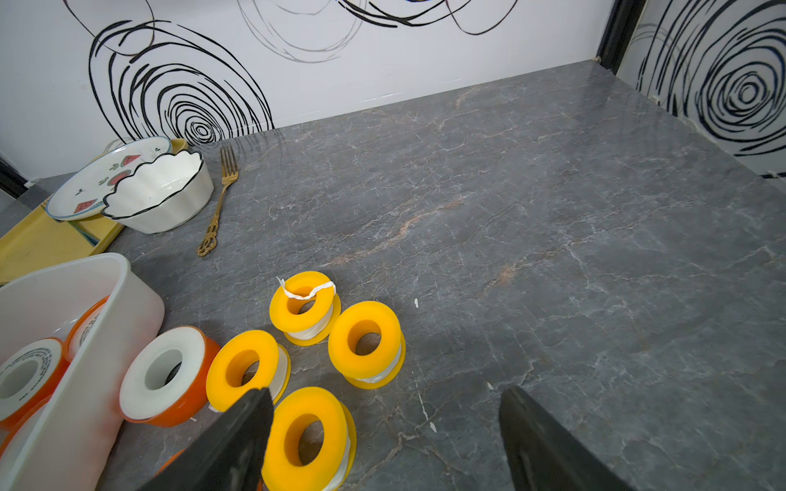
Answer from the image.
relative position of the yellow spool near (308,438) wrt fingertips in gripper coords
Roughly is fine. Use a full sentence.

The three-part move needed to put the fingertips on the yellow spool near (308,438) is 6cm to the left, 11cm down and 5cm forward.

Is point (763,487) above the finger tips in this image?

No.

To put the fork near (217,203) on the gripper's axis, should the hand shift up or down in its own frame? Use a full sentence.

In the tool frame, the vertical direction toward the fork near (217,203) is down.

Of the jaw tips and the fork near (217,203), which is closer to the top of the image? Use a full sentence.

The fork near (217,203) is closer to the top edge than the jaw tips.

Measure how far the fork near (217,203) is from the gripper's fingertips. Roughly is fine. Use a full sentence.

Measured at the fingertips, my distance to the fork near (217,203) is 40cm.

